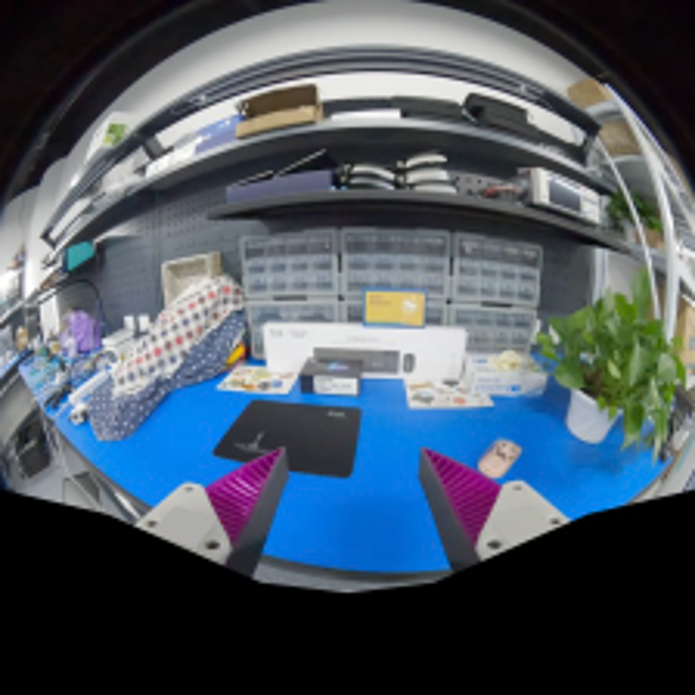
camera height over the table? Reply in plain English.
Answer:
The camera is at 33.9 cm.
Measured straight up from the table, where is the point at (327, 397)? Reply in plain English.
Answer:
Its height is 0.0 cm.
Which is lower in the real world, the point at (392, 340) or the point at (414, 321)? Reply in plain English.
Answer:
The point at (392, 340) is lower.
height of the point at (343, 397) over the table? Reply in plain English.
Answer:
It's 0.0 cm up.
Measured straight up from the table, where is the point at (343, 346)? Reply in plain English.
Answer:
Its height is 9.2 cm.
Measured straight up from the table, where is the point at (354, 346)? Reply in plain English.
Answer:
Its height is 9.3 cm.
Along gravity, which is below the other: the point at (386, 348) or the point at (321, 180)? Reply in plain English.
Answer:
It's the point at (386, 348).
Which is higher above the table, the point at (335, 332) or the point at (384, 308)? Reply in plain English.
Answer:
The point at (384, 308) is higher.
